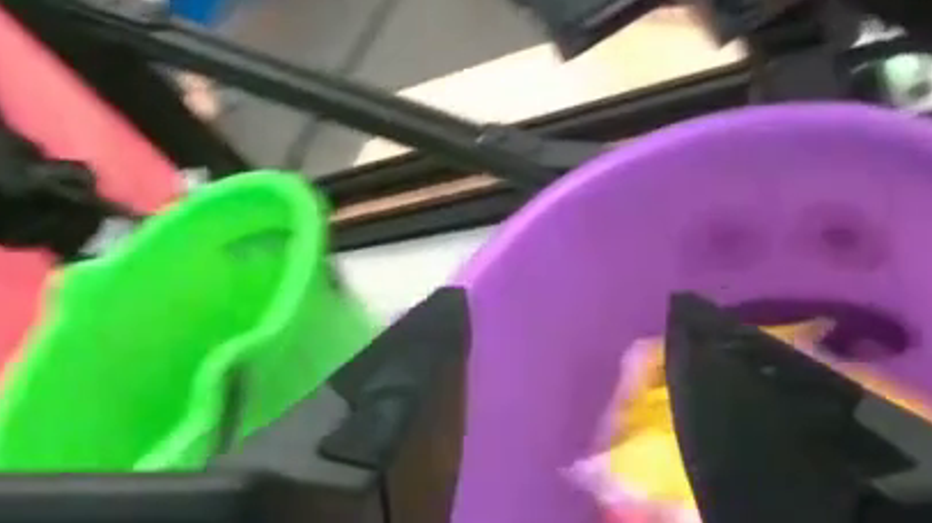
The left/right gap between the gripper fingers and the bucket at pixel (839, 207) measures 8.0 centimeters right.
The approach-axis offset between the TCP and the bucket at pixel (839, 207) is 9.1 centimeters.
